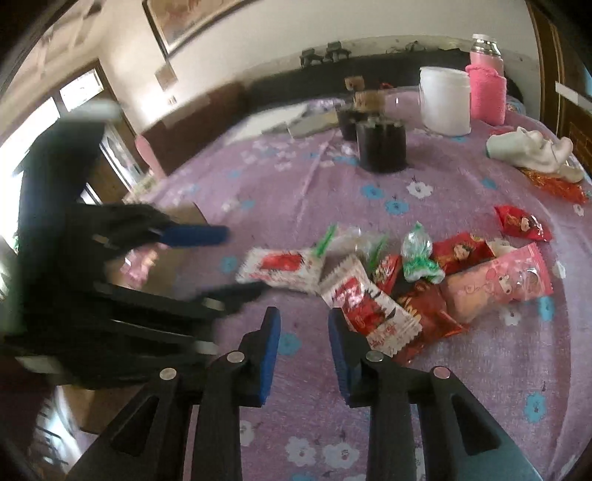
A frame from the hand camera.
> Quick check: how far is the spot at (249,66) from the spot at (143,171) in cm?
220.9 centimeters.
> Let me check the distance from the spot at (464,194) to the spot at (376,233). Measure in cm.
10.8 centimeters.
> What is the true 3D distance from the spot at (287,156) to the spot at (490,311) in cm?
33.0 centimeters.
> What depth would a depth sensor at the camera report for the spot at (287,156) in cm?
33.4 centimeters.
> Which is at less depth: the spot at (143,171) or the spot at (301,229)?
The spot at (301,229).
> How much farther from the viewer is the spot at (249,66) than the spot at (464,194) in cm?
114.6 centimeters.
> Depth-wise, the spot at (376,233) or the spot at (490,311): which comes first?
The spot at (490,311).
